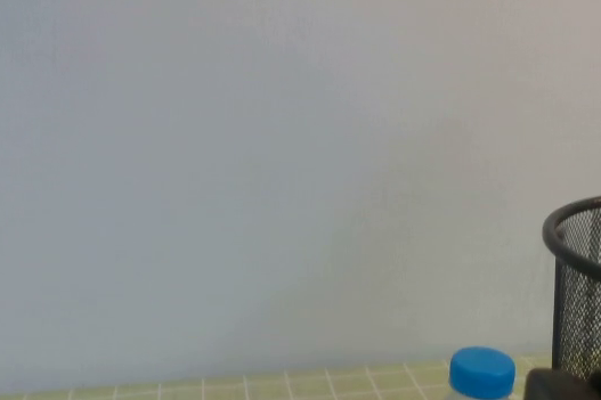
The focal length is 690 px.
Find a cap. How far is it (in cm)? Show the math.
Pixel: (481, 370)
Edges: (449, 373), (514, 373)
Size in pixels = 514 - 449 = 65 px
Actual size: about 3.1 cm
Distance = focal length * actual size / size in pixels = 690 * 3.1 / 65 = 32.9 cm
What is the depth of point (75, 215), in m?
0.721
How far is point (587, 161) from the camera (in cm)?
78.4
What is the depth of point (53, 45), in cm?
65.8
